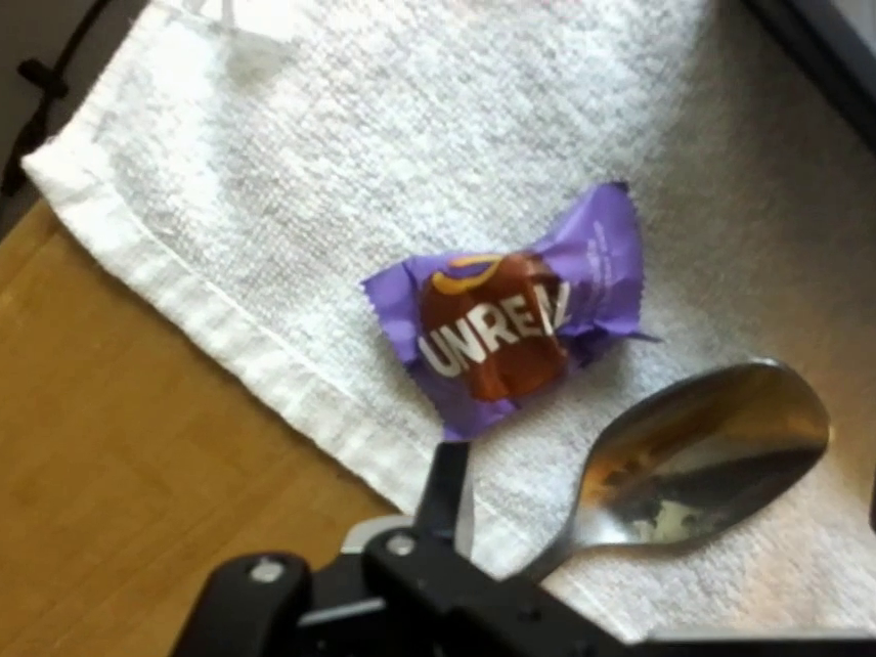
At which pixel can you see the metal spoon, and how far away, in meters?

(697, 460), 0.17 m

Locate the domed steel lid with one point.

This image doesn't seem to have a domed steel lid in it.

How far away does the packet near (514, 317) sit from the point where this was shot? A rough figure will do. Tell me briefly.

About 0.16 m from the camera.

